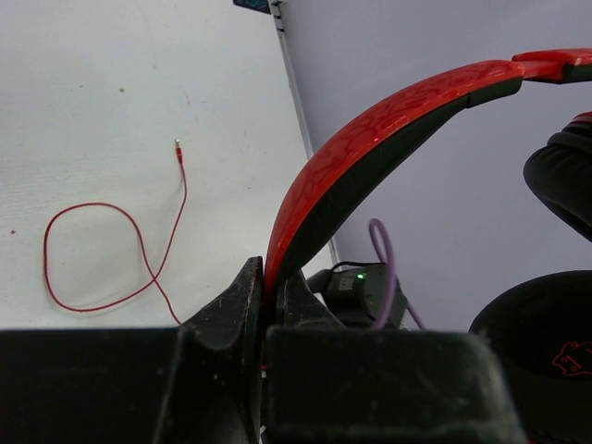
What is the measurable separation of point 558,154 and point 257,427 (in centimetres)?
13.2

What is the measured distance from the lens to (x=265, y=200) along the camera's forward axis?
719 mm

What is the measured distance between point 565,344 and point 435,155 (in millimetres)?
622

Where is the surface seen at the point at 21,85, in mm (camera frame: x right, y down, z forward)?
(-330, -173, 443)

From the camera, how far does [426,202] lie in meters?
0.749

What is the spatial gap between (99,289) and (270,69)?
546 millimetres

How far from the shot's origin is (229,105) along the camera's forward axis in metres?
0.677

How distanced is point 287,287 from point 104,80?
0.537 meters

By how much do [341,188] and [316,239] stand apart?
0.018 meters

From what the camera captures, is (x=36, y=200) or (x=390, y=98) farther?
(x=36, y=200)

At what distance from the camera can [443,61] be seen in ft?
2.177

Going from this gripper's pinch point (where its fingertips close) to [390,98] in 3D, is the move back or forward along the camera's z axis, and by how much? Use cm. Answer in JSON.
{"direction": "back", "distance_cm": 4.2}

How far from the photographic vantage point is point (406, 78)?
2.334 ft

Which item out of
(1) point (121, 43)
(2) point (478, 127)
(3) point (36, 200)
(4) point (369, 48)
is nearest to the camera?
(3) point (36, 200)

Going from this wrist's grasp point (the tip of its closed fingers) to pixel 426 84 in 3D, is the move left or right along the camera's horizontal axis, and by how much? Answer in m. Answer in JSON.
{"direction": "right", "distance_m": 0.045}

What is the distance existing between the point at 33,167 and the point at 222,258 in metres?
0.303

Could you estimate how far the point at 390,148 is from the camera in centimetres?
9.9

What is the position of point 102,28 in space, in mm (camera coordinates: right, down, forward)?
(-271, -286, 521)

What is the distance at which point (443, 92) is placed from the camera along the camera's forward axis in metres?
0.096

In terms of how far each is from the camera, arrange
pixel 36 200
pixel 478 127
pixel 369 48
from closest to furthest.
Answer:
pixel 36 200 < pixel 478 127 < pixel 369 48

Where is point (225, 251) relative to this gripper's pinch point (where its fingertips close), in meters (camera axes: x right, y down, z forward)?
(-0.106, 0.028, 0.487)

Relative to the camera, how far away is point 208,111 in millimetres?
642

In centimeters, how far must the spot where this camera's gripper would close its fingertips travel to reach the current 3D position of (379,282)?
22.5

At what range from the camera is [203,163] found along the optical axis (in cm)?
62.5

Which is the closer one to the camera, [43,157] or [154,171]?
[43,157]

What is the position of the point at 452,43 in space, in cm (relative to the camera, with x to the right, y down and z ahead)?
(29.5, -32.8, 64.7)

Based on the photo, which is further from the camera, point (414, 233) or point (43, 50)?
point (414, 233)
